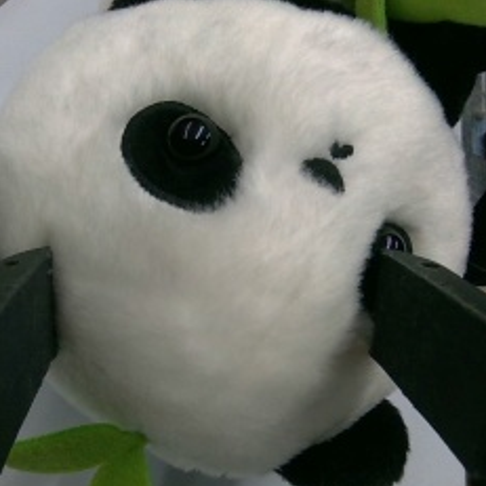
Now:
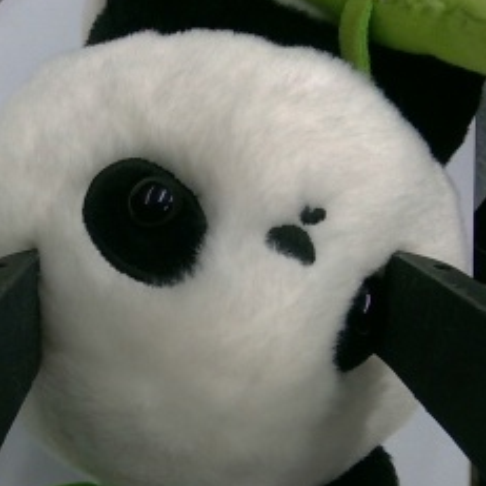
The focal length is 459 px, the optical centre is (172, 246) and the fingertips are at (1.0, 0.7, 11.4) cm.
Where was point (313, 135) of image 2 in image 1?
[343, 77]
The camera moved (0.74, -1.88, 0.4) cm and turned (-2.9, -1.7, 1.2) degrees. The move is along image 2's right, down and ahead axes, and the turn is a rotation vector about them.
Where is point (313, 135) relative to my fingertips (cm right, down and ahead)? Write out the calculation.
Match in image 1: (343, 77)
Lens distortion: small
With the camera's turn undone = (343, 77) rotated by (2.9, 1.7, -1.2) degrees = (358, 44)
Disparity in y = 44 - 135 = -91 px
Pixels from centre = 44 - 246 = -202 px
Depth = (focal length * move down - pixels from centre * move ahead) / disparity = (459 * (-1.88) - (-202) * 0.4) / (-91) = (-862.92 - (-80.8)) / (-91) = -782.12 / (-91) = 8.6 cm
Right of the camera = (x - centre x) * depth / focal length = (313 - 172) * 8.6 / 459 = 2.6 cm
Down from the camera = (y - centre y) * depth / focal length = (135 - 246) * 8.6 / 459 = -2.1 cm
Offset = (right, down, depth) - fingertips = (2.6, -2.1, 8.6) - (1.0, 0.7, 11.4) = (1.6, -2.8, -2.8) cm
Is that point where the fingertips would close? no
